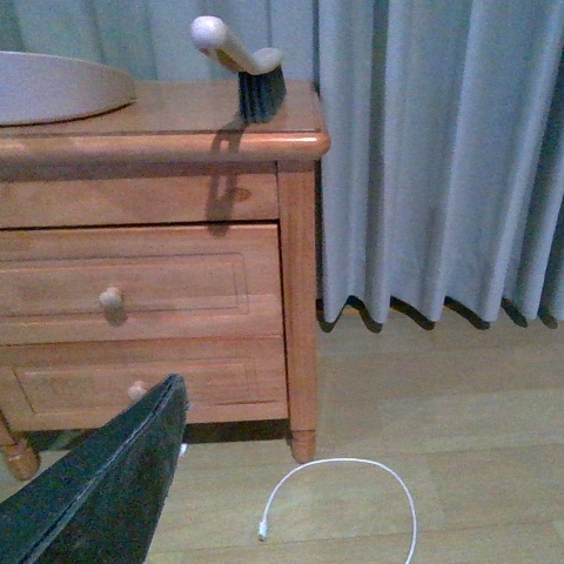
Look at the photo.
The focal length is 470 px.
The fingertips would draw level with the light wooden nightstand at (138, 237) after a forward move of 36.8 cm.
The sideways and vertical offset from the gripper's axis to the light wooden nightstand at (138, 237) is 21.3 cm to the left and 12.8 cm down.
